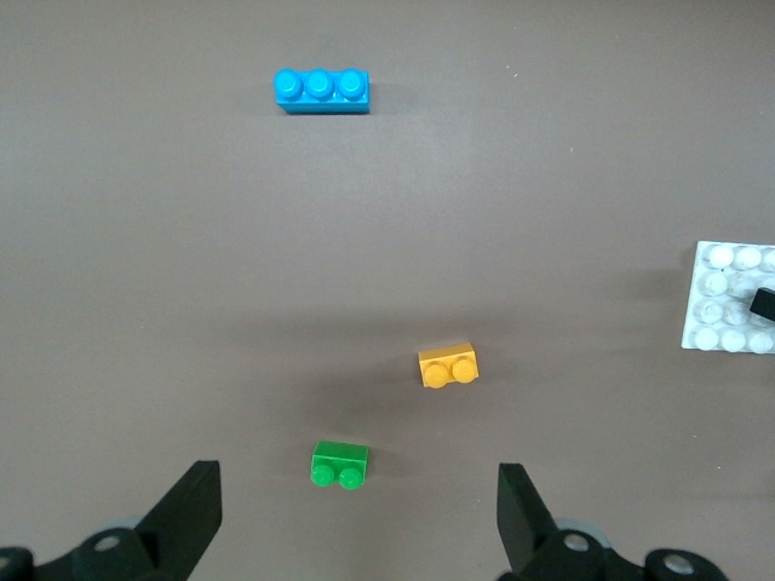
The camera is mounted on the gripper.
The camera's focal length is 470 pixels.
(1) Left or right of the claw is the yellow block seen at (448, 364)?
Solution: right
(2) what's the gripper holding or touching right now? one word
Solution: nothing
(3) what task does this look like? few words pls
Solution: picking up or assembling toy bricks
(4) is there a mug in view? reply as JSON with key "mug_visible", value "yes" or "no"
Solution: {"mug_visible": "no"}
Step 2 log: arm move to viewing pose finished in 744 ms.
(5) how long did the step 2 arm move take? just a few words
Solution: 744 ms
(6) What left-right shift would put the TCP in line with the blue three-stud brick seen at (323, 91), in centimetres? Digits only. Positive means right.
Solution: -5.7
(7) Does the end effector need a leftward or rightward shift to align with the green two-stud brick seen at (340, 462)?
Solution: left
